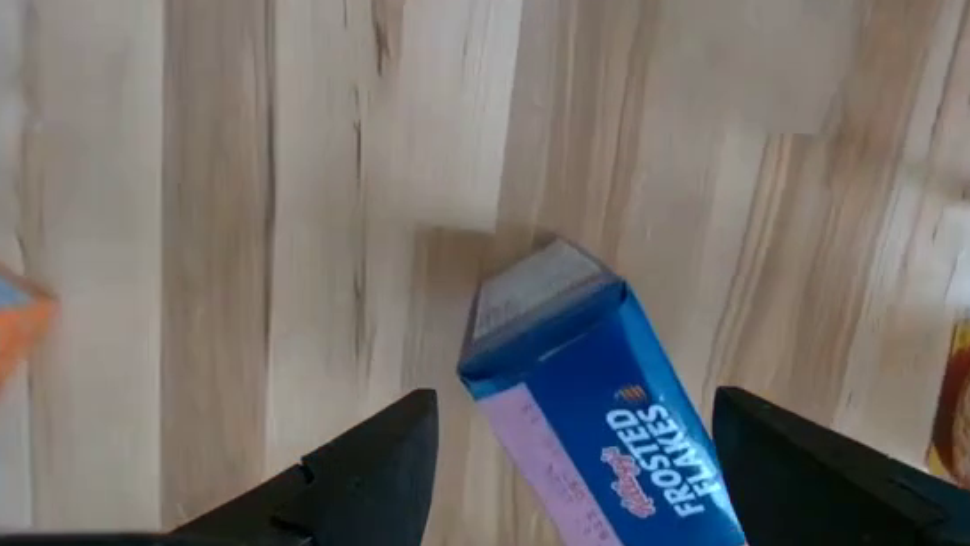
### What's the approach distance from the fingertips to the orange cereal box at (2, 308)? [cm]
10.0

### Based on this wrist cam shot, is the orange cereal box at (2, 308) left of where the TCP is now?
Yes

